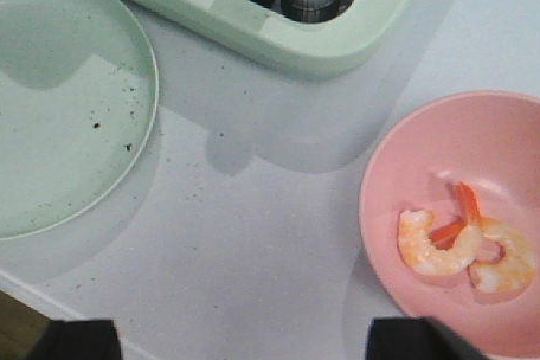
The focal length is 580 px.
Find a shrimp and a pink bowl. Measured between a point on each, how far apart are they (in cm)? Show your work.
Shrimp: at (506, 275), depth ~ 30.8 cm
Pink bowl: at (537, 166), depth ~ 31.1 cm
Gap in the image plane ~ 6.0 cm
Depth gap = 31.1 - 30.8 = 0.3 cm
Distance = sqrt(gap in the image plane**2 + depth gap**2) = sqrt(6.0**2 + 0.3**2) = 6.0 cm
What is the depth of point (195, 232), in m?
0.338
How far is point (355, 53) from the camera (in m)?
0.312
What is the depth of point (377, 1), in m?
0.317
